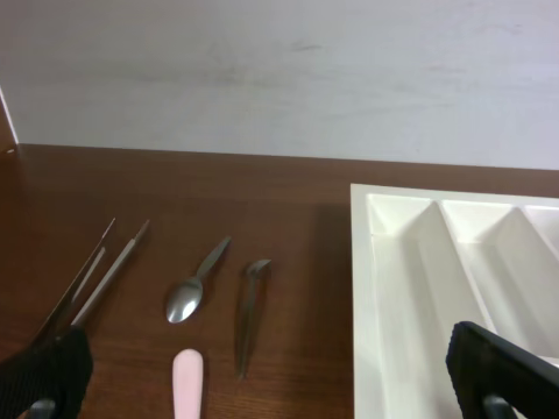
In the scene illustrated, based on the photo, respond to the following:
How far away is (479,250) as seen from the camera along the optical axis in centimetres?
41.0

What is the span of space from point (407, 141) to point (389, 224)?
0.695ft

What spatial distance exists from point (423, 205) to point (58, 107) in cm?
58.7

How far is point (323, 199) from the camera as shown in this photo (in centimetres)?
50.1

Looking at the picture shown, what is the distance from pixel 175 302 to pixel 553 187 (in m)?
0.528

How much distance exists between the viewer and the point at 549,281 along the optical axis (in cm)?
32.5

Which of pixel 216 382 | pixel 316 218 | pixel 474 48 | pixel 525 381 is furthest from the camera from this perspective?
pixel 474 48

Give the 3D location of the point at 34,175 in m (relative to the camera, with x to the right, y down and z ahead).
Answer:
(-0.370, -0.052, 0.560)

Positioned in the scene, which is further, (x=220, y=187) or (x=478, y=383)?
(x=220, y=187)

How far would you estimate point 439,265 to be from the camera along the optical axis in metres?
0.362

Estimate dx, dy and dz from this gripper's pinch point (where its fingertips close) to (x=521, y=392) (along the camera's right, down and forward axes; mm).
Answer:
(47, 0, -25)

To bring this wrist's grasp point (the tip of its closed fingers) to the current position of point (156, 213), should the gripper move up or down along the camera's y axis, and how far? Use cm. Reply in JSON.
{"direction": "up", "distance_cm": 2.9}

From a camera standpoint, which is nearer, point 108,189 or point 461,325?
point 461,325

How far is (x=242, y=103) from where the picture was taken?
0.584 metres

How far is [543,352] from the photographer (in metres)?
0.298

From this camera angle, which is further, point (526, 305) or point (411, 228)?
point (411, 228)

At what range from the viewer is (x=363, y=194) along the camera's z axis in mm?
418

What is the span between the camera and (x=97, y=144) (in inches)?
25.48

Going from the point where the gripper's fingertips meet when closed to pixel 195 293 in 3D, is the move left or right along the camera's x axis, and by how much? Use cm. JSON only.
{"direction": "left", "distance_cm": 7.3}

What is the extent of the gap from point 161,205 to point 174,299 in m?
0.184

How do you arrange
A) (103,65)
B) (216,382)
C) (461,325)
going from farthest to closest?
1. (103,65)
2. (216,382)
3. (461,325)

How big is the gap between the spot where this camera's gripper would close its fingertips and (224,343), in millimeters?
223

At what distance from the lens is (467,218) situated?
411 millimetres

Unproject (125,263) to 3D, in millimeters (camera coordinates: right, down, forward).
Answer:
(-160, 56, 387)

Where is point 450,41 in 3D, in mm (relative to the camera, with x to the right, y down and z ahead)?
(230, -228, 512)

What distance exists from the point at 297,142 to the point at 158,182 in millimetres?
223

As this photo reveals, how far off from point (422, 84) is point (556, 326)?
36.4cm
